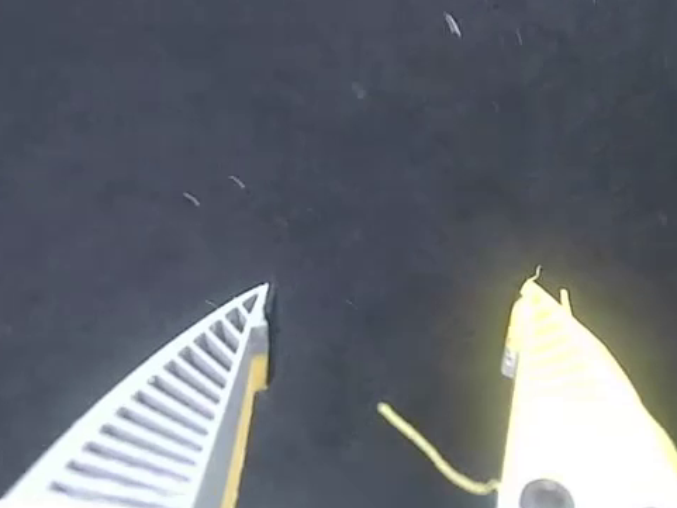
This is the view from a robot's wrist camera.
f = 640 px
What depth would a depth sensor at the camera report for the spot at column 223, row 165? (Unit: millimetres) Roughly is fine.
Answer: 228mm
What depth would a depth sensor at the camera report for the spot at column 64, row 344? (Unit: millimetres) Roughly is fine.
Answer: 219mm
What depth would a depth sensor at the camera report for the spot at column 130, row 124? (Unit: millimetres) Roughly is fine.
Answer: 240mm
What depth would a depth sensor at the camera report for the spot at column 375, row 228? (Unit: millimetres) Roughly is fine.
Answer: 211mm
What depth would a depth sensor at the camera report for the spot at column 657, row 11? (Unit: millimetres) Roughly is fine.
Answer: 219mm
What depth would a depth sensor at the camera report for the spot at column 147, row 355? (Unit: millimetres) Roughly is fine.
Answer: 212mm
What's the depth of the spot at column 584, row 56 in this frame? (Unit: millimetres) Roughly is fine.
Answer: 218mm
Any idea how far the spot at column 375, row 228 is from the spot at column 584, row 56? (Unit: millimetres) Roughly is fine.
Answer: 95mm
